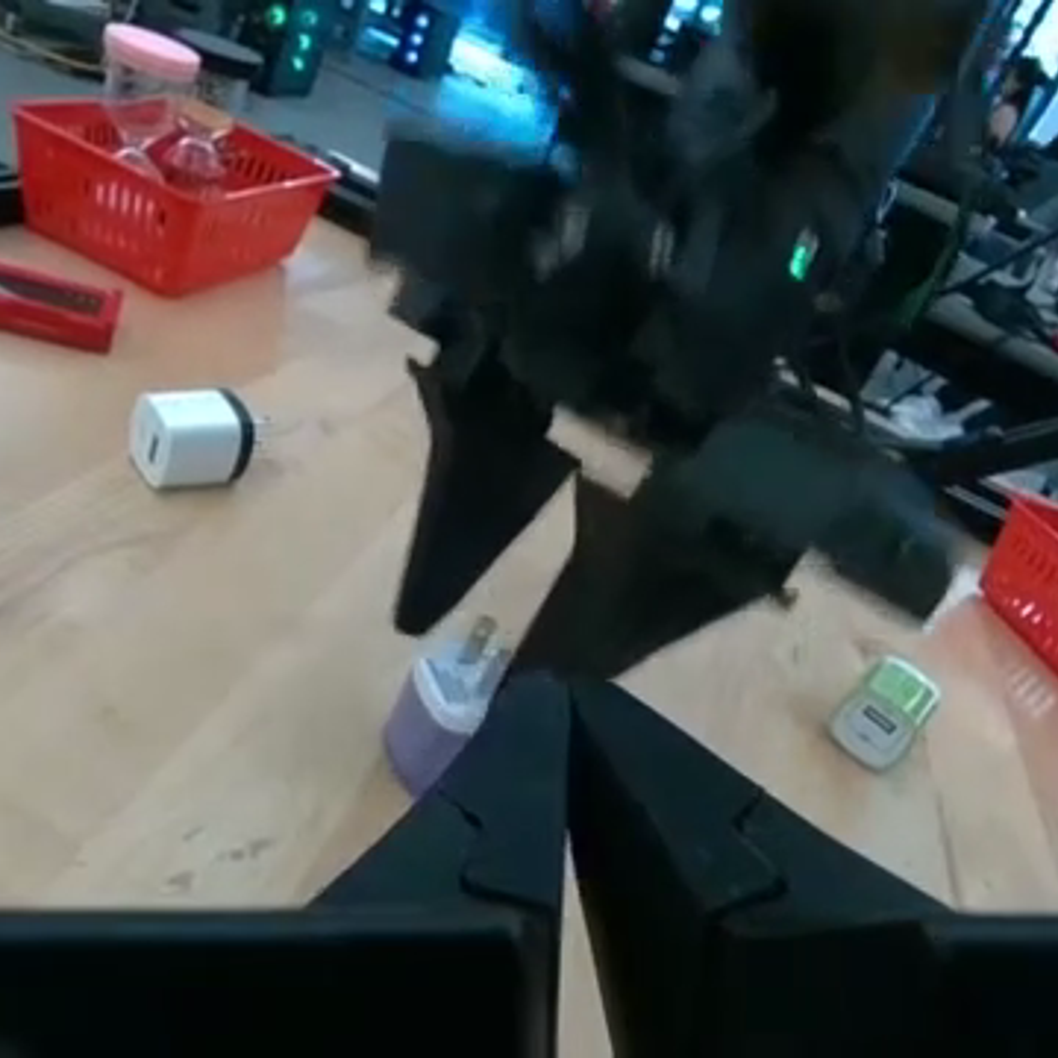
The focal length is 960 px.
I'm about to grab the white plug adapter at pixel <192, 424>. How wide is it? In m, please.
0.044 meters

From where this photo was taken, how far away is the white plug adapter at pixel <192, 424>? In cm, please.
32.8 centimeters

